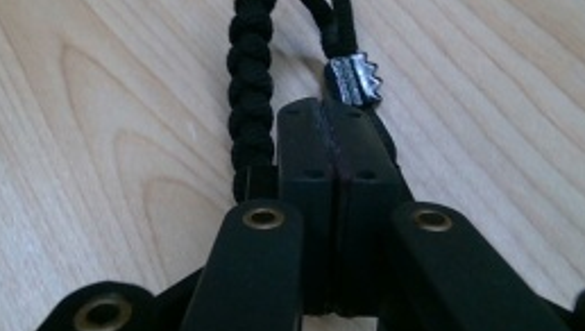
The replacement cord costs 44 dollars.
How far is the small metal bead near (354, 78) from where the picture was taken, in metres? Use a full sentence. Along the camera's viewing axis, the small metal bead near (354, 78) is 0.112 m out.
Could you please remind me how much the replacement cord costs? The replacement cord costs 44 dollars.
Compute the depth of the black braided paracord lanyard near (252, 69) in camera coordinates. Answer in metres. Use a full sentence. From where the picture was taken, the black braided paracord lanyard near (252, 69) is about 0.099 m away.
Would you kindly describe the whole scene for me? A black gripper reaches in from the bottom of the photo over a pale surface with a wood-grain pattern. Just beyond its jaws is a black cord, with a thick braided section on the left and thinner strands on the right. A shiny silver and dark bead sits on the thinner strands.
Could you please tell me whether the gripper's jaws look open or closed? They look closed, or nearly so.
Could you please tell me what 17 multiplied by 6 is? It is 102.
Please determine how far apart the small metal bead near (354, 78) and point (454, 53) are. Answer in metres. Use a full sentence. Between the small metal bead near (354, 78) and point (454, 53), the distance is 0.039 m.
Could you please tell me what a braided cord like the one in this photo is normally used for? It is normally used for carrying, hanging or attaching small items.
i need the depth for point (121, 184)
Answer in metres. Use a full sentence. Seen from the camera, point (121, 184) lies at a depth of 0.116 m.
